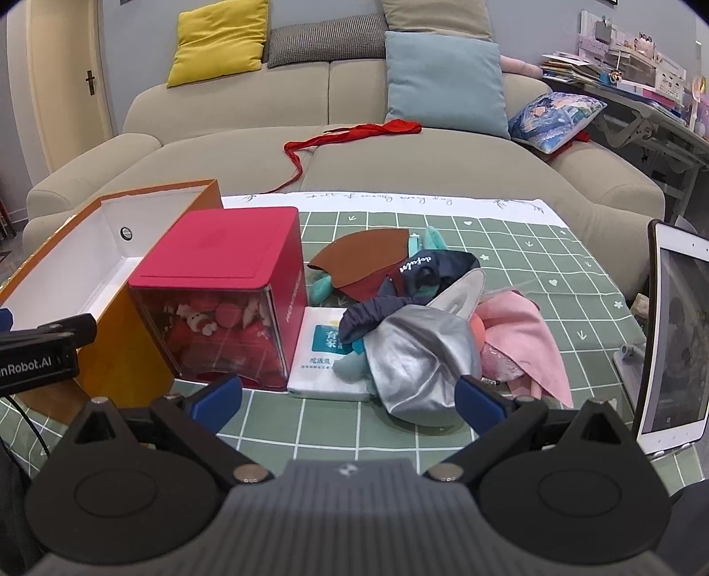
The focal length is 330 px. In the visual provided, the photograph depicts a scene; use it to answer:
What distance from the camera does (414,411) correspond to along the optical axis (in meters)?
0.228

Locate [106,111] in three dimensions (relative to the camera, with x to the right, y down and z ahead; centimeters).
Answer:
(-217.4, -167.0, 200.4)

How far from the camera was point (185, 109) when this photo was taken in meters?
1.076

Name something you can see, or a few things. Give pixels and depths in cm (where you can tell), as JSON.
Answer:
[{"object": "tabletop", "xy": [532, 249], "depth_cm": 44.3}, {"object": "red-lidded clear box", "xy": [230, 284]}]

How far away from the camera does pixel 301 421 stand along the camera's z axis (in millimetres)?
251

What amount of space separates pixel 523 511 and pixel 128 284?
0.261 m

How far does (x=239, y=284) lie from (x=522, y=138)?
3.585ft

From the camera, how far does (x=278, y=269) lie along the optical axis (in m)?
0.226

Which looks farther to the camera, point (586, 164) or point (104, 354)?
point (586, 164)

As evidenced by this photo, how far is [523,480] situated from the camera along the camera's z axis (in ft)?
0.176

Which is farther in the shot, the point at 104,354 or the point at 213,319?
the point at 213,319

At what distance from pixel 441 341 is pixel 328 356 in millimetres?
99

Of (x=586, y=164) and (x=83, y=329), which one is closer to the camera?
(x=83, y=329)

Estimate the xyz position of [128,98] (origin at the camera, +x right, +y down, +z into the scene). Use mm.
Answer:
(-1120, -1016, 1167)

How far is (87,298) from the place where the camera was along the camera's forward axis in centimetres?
36.0

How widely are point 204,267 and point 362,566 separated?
21.6 cm

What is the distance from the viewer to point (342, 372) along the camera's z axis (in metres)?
0.265

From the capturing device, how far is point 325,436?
0.242 m
